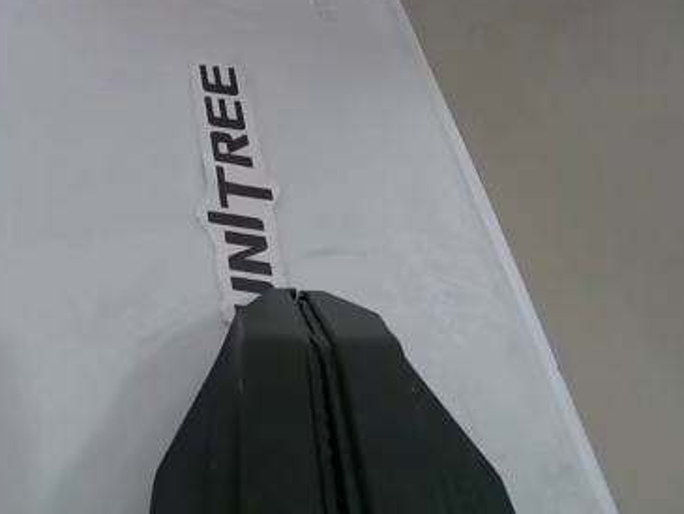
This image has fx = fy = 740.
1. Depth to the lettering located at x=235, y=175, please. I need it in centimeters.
Roughly 11.7 centimeters from the viewpoint.
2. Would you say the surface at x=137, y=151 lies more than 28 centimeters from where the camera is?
no
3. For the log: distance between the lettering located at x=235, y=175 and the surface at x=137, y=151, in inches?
Looks like 0.7 inches.
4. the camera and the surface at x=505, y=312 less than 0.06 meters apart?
no
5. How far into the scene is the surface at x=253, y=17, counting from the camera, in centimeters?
About 14.1 centimeters from the camera.
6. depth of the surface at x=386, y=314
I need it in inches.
Around 4.2 inches.
